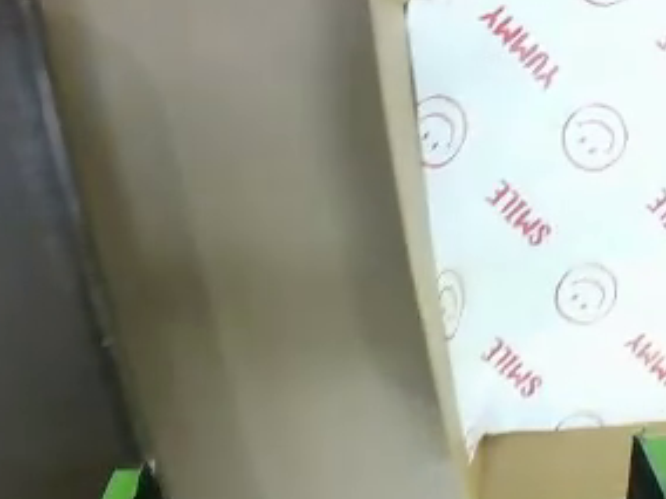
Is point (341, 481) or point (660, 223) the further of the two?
point (341, 481)

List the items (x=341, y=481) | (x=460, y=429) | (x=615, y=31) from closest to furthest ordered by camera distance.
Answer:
(x=615, y=31)
(x=460, y=429)
(x=341, y=481)

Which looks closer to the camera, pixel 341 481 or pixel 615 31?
pixel 615 31

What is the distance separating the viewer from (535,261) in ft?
0.730

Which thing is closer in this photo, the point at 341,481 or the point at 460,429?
the point at 460,429

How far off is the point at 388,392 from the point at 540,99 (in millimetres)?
91

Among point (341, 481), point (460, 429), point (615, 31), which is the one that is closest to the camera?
point (615, 31)

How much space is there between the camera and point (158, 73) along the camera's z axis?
21.2cm

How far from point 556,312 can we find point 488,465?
0.047 meters

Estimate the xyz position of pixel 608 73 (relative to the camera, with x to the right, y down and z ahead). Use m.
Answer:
(0.070, -0.045, 0.206)

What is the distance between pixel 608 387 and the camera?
9.16 inches

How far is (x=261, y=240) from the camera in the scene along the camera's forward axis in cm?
22.4

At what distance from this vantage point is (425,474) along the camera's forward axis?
24.4cm

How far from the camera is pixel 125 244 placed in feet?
0.739

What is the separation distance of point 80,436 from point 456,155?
13.3 cm

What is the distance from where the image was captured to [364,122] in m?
0.214

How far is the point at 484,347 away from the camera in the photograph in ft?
0.754

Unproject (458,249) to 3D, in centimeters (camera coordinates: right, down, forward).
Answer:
(3.3, 0.0, 22.2)

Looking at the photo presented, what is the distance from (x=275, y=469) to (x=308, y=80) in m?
0.113

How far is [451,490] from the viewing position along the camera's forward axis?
0.806ft

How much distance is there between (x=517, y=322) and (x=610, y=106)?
64 millimetres

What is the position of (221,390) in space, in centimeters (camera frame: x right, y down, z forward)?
(-3.2, 4.0, 23.7)

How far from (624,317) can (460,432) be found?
5.6 cm
